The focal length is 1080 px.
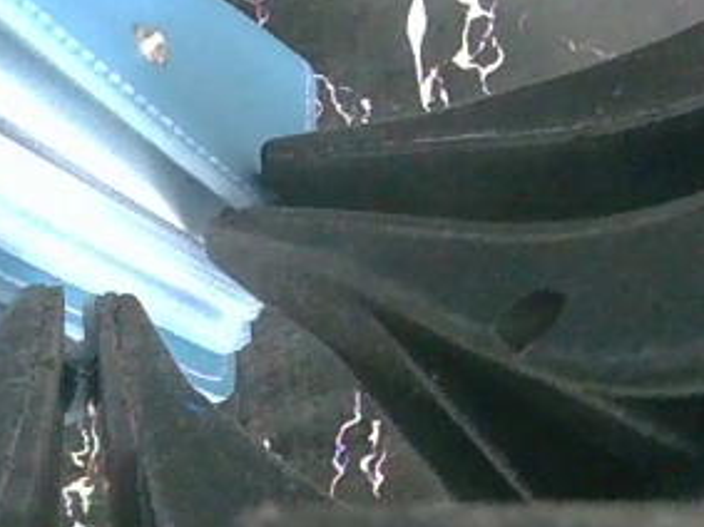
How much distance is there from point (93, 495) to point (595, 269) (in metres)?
0.19

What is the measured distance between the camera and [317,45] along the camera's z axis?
0.25m

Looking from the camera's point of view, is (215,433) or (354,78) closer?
(215,433)

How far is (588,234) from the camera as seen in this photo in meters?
0.13

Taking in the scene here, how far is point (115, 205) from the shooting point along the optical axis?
0.18 metres

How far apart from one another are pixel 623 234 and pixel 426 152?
0.150 ft

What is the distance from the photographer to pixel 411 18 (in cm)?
26.1

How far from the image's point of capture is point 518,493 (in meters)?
0.16

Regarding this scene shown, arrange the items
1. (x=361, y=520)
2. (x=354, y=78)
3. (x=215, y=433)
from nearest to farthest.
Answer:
(x=361, y=520) < (x=215, y=433) < (x=354, y=78)

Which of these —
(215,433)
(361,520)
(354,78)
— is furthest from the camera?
(354,78)

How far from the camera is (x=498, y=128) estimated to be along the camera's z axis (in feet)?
0.51

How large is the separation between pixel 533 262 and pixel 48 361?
5.7cm

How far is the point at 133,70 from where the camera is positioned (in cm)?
16.9

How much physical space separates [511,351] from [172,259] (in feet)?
0.26

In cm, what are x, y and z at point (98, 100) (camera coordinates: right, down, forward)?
(-4.0, -2.6, 16.5)

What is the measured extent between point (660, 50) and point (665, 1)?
162 mm

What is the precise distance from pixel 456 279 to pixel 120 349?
0.149 feet

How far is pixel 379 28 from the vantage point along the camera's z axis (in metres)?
0.26

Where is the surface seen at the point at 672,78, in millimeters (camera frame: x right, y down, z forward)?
(37, -22, 138)

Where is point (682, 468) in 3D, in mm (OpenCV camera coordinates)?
(33, 21, 122)

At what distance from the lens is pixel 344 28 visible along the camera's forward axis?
25.3cm
